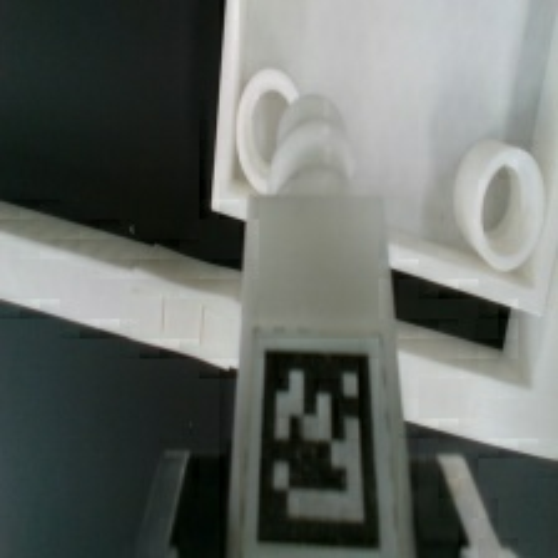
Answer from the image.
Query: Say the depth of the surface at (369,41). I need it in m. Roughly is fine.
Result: 0.20 meters.
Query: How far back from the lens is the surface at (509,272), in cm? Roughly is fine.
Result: 20 centimeters.
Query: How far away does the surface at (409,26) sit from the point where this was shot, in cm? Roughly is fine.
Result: 20 centimeters.
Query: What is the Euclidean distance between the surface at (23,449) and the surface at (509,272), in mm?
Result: 289 millimeters.
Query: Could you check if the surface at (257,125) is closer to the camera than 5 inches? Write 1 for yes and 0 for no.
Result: 0
